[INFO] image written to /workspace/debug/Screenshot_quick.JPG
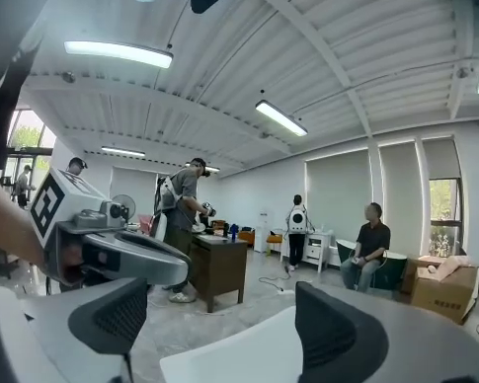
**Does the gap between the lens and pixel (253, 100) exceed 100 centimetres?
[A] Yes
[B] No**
[A] Yes

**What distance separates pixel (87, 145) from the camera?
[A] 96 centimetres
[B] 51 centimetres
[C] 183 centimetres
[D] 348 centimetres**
[D] 348 centimetres

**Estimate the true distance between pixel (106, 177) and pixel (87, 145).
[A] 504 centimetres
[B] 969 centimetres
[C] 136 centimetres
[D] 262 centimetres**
[C] 136 centimetres

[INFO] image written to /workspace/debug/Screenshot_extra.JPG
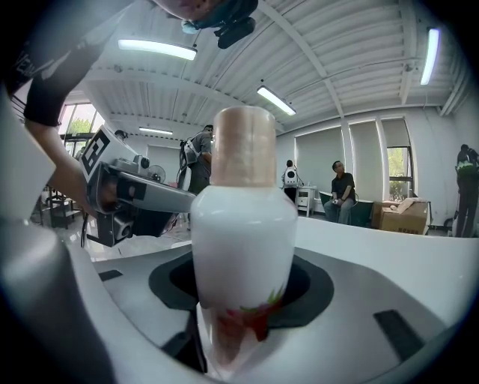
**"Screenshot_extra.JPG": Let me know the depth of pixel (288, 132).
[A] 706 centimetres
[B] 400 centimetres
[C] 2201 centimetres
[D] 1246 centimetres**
[B] 400 centimetres

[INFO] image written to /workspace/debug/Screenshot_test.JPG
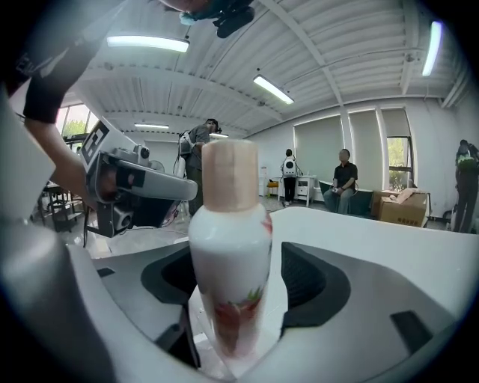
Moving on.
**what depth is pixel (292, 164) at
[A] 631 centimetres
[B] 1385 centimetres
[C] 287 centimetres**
[C] 287 centimetres

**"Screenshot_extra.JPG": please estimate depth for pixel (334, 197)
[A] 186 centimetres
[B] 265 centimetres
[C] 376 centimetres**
[A] 186 centimetres

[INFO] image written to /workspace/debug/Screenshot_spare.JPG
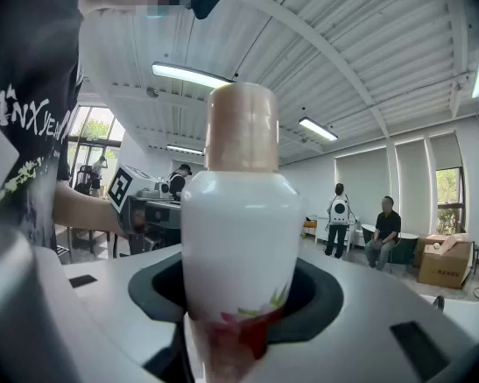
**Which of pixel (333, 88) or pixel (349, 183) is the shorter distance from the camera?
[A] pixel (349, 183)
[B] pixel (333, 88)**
[B] pixel (333, 88)

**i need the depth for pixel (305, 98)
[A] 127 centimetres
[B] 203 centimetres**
[B] 203 centimetres

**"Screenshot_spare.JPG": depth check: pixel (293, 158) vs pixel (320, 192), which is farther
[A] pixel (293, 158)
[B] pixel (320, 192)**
[A] pixel (293, 158)

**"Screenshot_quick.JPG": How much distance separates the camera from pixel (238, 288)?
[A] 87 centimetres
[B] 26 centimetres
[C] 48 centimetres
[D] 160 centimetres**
[D] 160 centimetres

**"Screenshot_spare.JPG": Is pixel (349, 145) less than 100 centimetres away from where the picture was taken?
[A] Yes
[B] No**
[B] No

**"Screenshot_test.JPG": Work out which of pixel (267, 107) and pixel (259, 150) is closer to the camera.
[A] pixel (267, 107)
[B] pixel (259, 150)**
[A] pixel (267, 107)

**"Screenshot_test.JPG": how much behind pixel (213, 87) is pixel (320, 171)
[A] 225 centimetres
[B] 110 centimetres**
[B] 110 centimetres

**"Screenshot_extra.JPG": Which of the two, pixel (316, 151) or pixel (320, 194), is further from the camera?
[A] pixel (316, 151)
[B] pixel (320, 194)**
[A] pixel (316, 151)

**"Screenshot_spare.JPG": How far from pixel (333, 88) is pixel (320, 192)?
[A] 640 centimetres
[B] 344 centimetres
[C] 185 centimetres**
[B] 344 centimetres

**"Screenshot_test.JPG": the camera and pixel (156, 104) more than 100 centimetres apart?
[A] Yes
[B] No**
[A] Yes

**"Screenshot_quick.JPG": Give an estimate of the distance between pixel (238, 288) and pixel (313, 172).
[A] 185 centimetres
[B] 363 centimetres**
[B] 363 centimetres

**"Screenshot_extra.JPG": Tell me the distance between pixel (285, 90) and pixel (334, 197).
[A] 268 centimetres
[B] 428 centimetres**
[A] 268 centimetres

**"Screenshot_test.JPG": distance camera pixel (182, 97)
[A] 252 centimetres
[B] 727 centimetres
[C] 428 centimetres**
[A] 252 centimetres

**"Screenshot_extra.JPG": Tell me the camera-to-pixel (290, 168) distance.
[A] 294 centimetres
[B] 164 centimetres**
[A] 294 centimetres

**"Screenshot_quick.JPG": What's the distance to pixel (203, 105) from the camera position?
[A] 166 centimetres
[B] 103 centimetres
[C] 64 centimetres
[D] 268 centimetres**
[D] 268 centimetres

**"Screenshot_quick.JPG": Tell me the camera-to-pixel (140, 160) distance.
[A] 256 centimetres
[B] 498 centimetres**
[B] 498 centimetres

